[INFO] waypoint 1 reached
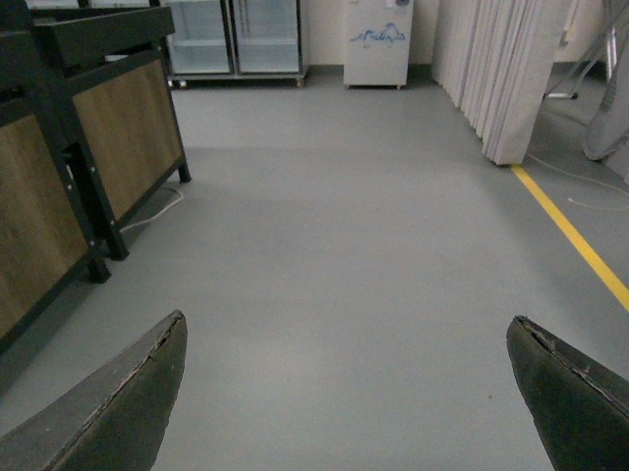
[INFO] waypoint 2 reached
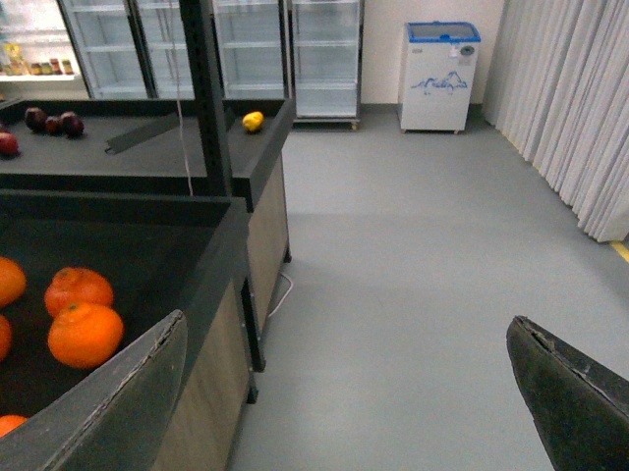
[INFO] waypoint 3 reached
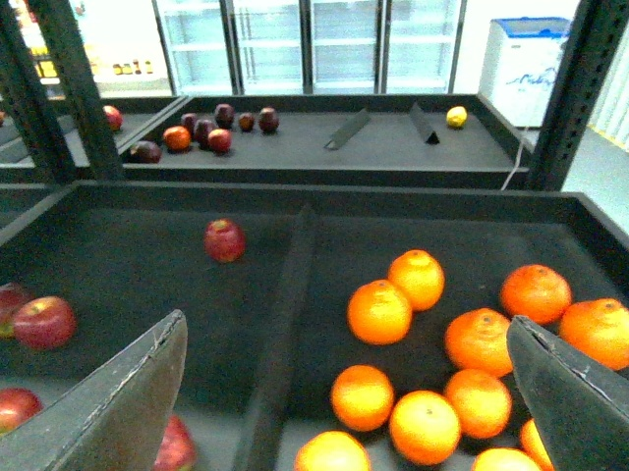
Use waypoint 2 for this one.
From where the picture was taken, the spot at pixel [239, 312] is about 105.6 centimetres away.
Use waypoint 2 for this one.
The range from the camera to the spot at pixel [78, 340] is 53.2 centimetres.
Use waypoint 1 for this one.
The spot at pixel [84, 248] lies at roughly 117.8 centimetres from the camera.
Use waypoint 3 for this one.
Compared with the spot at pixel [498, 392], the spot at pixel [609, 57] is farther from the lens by 25.4 centimetres.
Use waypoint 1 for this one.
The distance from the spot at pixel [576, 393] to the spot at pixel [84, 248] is 133.3 centimetres.
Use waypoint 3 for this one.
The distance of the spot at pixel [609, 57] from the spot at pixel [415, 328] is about 61.2 centimetres.
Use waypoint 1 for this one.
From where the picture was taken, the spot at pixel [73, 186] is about 113.2 centimetres away.
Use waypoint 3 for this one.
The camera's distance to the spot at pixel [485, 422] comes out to 43.8 centimetres.
